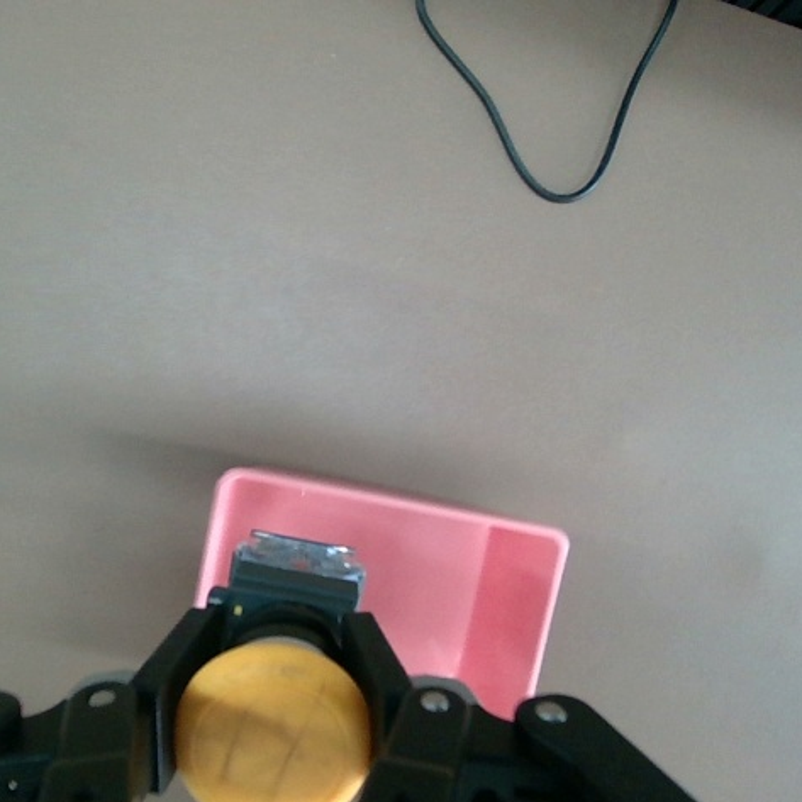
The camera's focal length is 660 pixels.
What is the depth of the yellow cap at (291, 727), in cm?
12.8
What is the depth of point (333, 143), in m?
0.32
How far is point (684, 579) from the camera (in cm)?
34.7
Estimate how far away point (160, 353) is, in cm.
31.9
